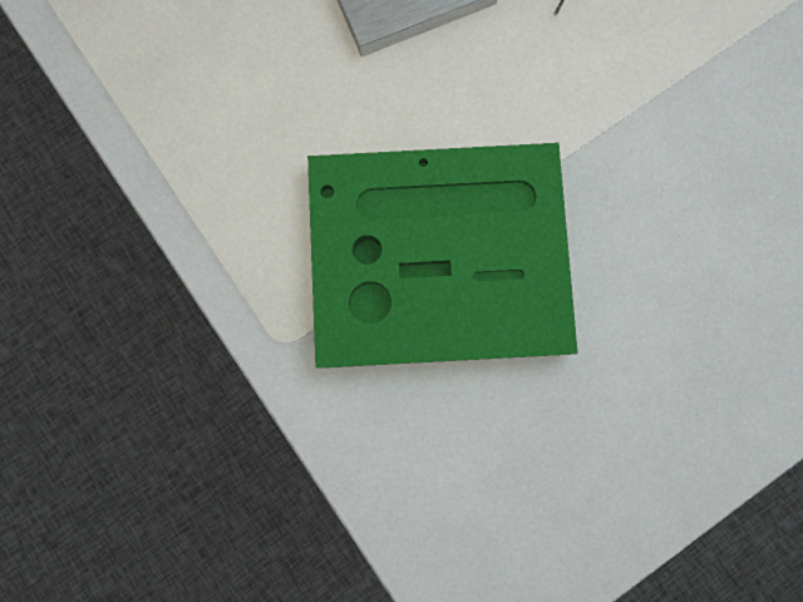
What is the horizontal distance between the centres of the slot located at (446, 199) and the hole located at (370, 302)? approximately 0.09 m
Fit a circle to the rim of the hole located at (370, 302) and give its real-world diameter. approximately 0.03 m
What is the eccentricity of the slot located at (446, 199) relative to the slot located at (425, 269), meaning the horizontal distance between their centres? approximately 0.05 m
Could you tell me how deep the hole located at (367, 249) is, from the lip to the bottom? approximately 0.02 m
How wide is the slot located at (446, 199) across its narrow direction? approximately 0.02 m
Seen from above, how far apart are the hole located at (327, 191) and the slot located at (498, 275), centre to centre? approximately 0.13 m
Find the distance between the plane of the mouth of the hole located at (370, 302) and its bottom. approximately 0.01 m
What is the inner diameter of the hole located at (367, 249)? approximately 0.02 m
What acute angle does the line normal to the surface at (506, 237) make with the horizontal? approximately 90 deg
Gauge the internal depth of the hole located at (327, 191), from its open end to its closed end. approximately 0.01 m
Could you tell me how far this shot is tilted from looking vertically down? approximately 7 deg
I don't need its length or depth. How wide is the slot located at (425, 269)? approximately 0.01 m
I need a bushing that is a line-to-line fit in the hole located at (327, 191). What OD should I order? approximately 0.01 m
